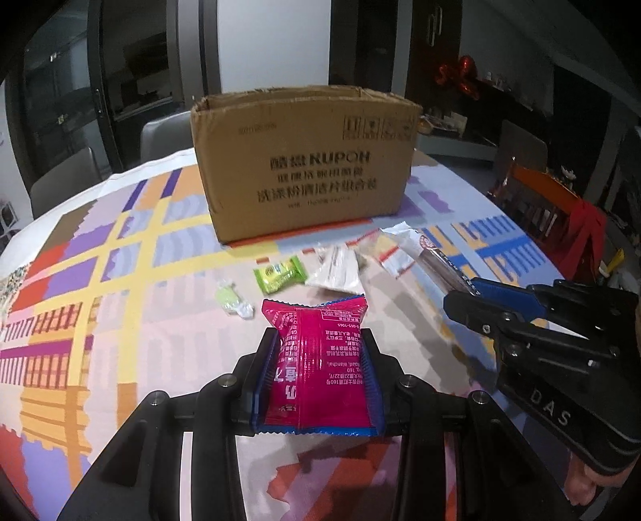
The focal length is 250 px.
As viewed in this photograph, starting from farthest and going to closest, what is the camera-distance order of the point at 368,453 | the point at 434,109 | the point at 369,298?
1. the point at 434,109
2. the point at 369,298
3. the point at 368,453

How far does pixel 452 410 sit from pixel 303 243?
23.0cm

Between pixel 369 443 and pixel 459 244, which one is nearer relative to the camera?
pixel 369 443

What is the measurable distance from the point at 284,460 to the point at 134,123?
367.1 cm

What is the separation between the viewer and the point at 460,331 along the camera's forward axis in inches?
7.78

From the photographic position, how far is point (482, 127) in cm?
210.8

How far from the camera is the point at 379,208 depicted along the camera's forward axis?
0.968ft

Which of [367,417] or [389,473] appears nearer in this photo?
[367,417]

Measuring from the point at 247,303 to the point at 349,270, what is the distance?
0.093 meters

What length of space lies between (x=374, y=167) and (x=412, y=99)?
2505 millimetres

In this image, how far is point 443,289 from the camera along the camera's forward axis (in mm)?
142

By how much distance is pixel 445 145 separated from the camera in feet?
6.532

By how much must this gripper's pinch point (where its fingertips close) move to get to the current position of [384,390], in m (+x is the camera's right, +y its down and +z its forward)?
(0.024, 0.006, -0.054)

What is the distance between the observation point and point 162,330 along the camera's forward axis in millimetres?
192

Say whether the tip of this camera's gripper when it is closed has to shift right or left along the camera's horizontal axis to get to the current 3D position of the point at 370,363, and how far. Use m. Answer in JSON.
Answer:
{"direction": "right", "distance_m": 0.021}

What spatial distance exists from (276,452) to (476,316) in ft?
0.499

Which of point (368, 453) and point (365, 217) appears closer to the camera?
point (368, 453)

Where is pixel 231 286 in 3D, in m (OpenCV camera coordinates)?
(-0.083, 0.013, 0.230)

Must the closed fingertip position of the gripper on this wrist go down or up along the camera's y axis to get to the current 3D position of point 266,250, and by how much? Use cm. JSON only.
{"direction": "up", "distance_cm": 5.9}

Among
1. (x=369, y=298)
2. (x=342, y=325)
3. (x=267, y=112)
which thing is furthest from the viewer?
(x=369, y=298)

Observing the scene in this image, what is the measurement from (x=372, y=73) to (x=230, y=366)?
3.381 metres

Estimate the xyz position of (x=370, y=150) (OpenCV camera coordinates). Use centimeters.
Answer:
(5.5, -12.6, 22.9)

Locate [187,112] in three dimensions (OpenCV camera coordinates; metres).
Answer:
(-0.361, -0.442, 0.507)

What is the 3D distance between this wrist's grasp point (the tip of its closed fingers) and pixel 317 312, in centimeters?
2.1

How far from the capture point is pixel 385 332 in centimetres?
19.9

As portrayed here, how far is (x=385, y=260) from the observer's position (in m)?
0.249

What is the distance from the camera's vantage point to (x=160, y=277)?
0.772ft
